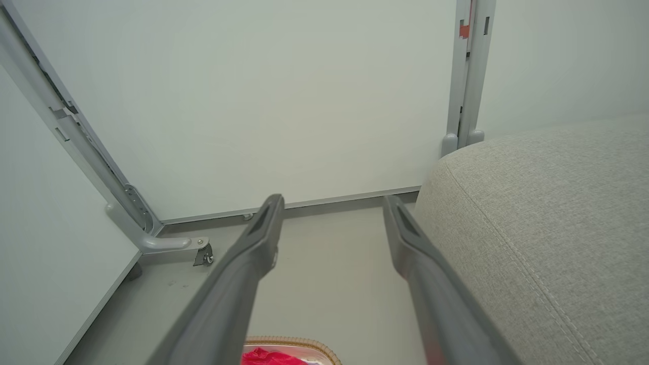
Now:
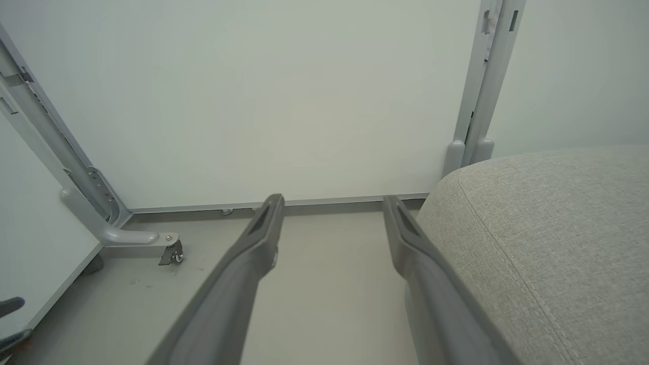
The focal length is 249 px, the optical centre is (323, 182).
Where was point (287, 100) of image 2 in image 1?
[296, 111]
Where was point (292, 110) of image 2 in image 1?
[301, 119]
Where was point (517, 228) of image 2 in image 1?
[490, 191]
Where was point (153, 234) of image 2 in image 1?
[186, 239]
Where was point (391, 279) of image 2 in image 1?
hidden
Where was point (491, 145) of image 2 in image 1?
[481, 135]
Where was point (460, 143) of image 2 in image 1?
[453, 136]
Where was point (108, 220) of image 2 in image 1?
[145, 230]
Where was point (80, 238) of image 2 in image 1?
[122, 247]
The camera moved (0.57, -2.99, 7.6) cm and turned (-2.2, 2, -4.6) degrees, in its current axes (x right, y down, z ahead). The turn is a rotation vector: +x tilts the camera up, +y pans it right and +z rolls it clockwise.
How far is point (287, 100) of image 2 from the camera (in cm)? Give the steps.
In image 1: (296, 111)
Lens distortion: small
Without the rotation = (296, 111) rotated by (2.2, -2, 4.6) degrees = (293, 98)
Parallax in x = 293 - 287 = 6 px, too small to triangulate
Depth ~ 56.1 cm
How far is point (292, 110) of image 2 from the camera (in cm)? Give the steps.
In image 1: (301, 119)
Lens distortion: small
Without the rotation = (301, 119) rotated by (2.2, -2, 4.6) degrees = (298, 107)
Parallax in x = 298 - 292 = 6 px, too small to triangulate
Depth ~ 57.5 cm
